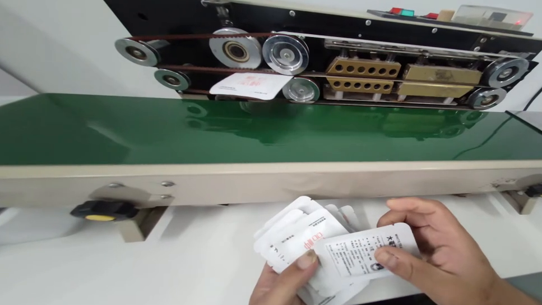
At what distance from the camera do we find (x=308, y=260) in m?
0.154

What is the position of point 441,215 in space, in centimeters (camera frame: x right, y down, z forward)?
(13.0, 6.8, 10.3)

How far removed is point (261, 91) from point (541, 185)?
1.255 ft

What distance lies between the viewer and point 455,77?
169 mm

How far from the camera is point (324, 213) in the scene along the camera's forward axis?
169 mm

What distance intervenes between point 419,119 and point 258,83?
0.861 feet

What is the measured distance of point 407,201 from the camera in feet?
0.393

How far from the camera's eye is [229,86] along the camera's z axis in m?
0.216

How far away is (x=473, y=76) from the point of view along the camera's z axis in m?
0.162

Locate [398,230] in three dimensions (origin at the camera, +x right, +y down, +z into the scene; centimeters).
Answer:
(10.4, 9.0, 12.4)

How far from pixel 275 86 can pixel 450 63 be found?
25.0 centimetres

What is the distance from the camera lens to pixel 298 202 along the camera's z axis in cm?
19.6

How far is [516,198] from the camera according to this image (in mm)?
161

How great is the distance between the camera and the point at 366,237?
13.5 centimetres

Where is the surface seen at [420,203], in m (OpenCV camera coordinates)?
(0.118, 0.057, 0.113)
